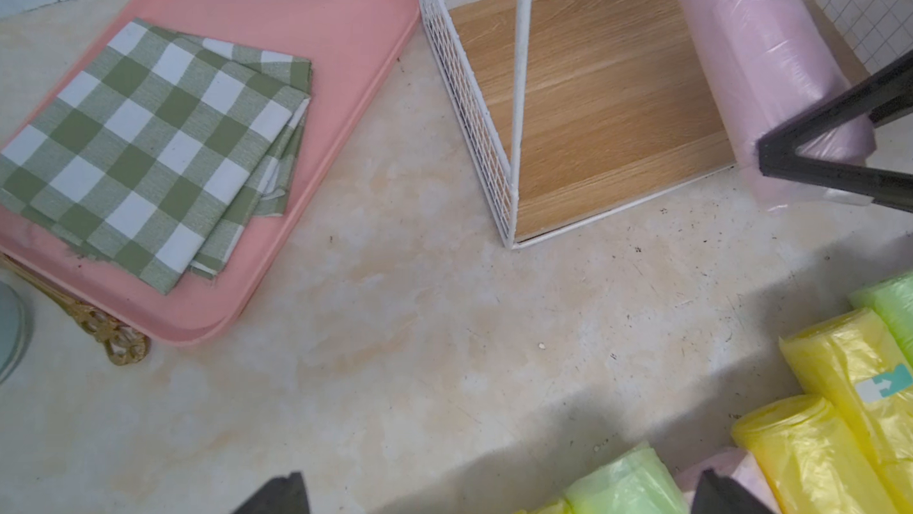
- In photo terms, if a rope tied to the pink roll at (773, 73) is pulled rightwards, does the pink roll move toward the centre or away from the centre?
- away from the centre
- Would swinging the camera left bring the pink roll closer to the middle of the image?
- no
